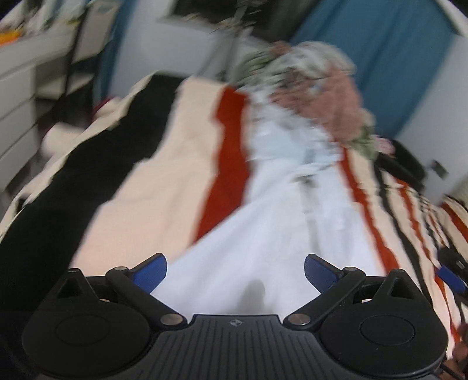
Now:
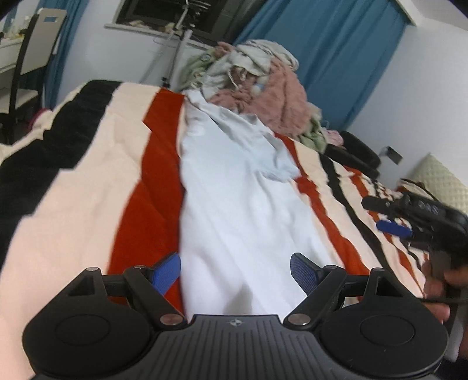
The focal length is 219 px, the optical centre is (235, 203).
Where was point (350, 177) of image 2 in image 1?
[398, 188]
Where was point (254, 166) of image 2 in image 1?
[312, 170]
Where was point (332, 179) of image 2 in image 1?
[381, 190]
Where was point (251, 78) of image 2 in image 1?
[307, 80]
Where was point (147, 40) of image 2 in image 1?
[203, 34]
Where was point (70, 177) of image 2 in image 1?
[147, 167]
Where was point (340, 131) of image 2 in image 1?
[391, 139]
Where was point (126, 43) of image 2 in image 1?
[181, 36]
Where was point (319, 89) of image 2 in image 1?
[372, 95]
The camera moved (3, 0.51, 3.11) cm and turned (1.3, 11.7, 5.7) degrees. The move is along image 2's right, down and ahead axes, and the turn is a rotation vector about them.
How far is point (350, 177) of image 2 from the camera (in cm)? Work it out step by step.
Same point in image 1: (398, 188)
Lens distortion: too large to triangulate
Depth ≈ 82.8 cm
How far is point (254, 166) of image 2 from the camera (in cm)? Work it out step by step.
Same point in image 1: (312, 170)
Lens distortion: small
With the camera's turn undone = (312, 170) rotated by (-1.3, -11.7, -5.7) degrees = (261, 172)
Shift in x = 261 - 254 = 7 px, too small to triangulate
Depth ≈ 45.0 cm
